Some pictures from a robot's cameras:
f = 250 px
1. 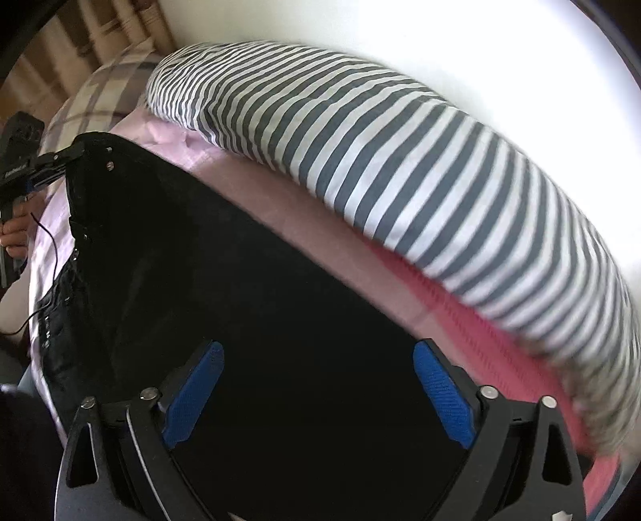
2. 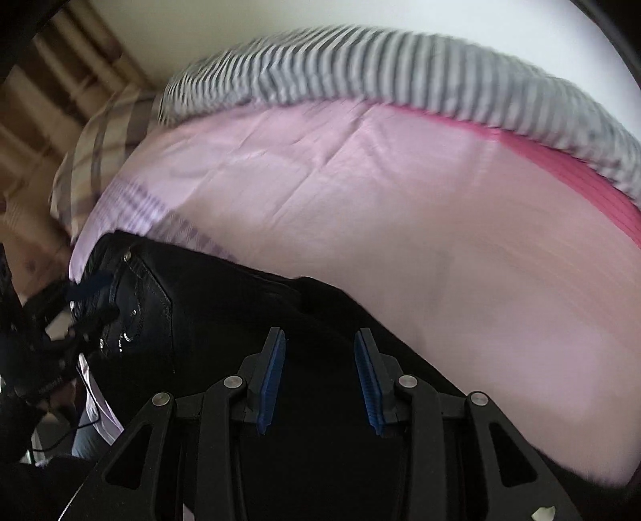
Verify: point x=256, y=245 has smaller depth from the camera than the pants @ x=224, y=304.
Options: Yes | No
No
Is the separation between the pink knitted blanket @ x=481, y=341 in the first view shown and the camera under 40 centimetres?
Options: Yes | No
Yes
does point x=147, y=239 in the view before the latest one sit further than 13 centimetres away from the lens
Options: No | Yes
Yes
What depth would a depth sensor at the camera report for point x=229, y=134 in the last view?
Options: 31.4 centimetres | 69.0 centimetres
31.4 centimetres
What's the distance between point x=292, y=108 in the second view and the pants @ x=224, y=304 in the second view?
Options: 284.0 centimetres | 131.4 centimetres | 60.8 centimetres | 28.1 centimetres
28.1 centimetres
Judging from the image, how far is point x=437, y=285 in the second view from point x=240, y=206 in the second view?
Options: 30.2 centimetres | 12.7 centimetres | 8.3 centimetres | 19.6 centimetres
19.6 centimetres
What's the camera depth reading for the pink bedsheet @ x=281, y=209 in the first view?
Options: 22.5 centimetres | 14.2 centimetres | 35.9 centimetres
22.5 centimetres
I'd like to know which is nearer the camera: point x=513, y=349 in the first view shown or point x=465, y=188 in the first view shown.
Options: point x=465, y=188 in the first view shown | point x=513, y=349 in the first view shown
point x=465, y=188 in the first view shown
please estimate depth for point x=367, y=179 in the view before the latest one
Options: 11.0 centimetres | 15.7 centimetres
15.7 centimetres
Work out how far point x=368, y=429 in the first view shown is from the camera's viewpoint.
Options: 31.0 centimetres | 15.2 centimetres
15.2 centimetres
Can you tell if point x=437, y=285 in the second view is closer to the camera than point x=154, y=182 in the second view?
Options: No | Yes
Yes
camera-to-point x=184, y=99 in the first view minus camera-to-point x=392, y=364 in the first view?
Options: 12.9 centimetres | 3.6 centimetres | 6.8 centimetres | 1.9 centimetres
6.8 centimetres
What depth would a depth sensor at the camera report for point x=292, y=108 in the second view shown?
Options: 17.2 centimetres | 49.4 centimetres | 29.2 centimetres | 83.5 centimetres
29.2 centimetres
